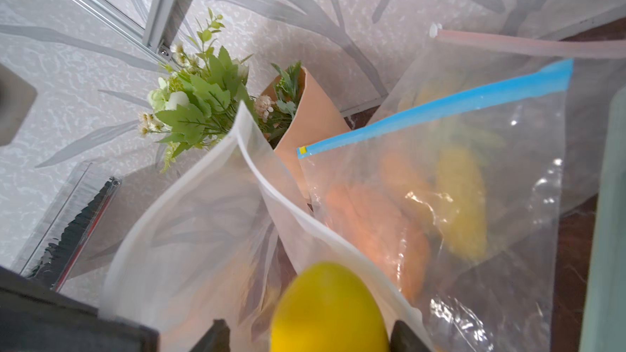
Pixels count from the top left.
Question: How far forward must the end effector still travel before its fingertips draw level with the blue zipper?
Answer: about 65 mm

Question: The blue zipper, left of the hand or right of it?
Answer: right

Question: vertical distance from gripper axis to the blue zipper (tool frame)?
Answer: up by 82 mm

